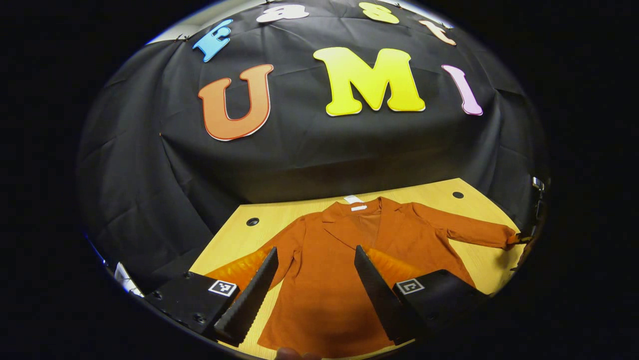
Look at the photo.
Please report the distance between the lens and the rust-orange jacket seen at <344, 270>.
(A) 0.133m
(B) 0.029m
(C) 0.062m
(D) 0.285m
(D) 0.285m

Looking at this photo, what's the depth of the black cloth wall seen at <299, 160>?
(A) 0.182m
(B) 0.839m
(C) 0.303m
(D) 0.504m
(D) 0.504m

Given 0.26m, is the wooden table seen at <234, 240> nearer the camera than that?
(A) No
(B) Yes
(A) No

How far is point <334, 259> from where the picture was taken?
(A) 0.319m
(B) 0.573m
(A) 0.319m

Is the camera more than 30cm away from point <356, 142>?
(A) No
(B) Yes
(B) Yes

